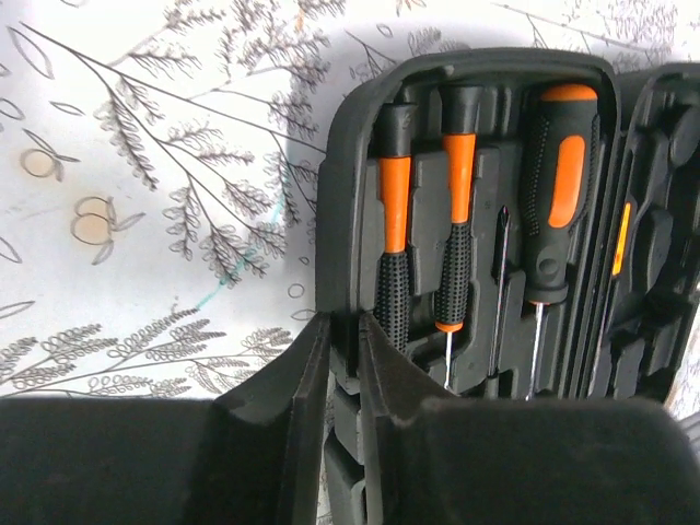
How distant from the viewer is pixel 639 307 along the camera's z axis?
29.9 centimetres

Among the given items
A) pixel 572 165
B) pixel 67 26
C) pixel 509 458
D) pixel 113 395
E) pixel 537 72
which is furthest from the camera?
pixel 572 165

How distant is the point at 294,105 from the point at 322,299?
0.217ft

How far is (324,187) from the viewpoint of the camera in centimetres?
14.3

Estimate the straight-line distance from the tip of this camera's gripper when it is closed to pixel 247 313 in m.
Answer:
0.034

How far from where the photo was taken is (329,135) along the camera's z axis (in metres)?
0.139

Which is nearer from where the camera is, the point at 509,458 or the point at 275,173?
the point at 509,458

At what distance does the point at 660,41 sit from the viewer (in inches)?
9.72

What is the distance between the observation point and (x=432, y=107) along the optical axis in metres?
0.148

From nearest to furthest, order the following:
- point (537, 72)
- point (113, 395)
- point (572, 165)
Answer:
point (113, 395)
point (537, 72)
point (572, 165)

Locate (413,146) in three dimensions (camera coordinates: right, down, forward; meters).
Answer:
(0.021, -0.042, 0.145)

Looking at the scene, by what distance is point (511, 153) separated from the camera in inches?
6.88

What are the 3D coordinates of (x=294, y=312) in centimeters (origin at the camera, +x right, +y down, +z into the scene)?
(-2.2, 1.7, 16.1)

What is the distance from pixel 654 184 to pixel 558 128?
0.117m

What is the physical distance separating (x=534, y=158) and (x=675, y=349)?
0.760 feet

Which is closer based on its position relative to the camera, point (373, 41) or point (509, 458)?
point (509, 458)

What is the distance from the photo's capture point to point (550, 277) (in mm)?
198

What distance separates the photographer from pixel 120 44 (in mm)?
110

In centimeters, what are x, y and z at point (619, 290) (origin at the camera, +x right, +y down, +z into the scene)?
(16.8, 1.4, 26.5)

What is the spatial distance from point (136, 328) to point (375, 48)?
4.87 inches

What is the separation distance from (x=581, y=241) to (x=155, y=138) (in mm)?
187

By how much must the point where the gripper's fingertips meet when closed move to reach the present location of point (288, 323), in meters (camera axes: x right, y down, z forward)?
(-0.021, 0.002, 0.012)

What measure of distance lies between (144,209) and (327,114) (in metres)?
0.067

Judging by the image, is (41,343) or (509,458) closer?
(509,458)

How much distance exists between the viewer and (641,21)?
9.10 inches

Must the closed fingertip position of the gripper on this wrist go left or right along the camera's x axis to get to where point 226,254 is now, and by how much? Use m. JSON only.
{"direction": "left", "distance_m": 0.038}

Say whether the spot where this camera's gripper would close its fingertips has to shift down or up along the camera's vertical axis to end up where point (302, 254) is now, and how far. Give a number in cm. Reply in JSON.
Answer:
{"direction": "up", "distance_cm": 2.4}
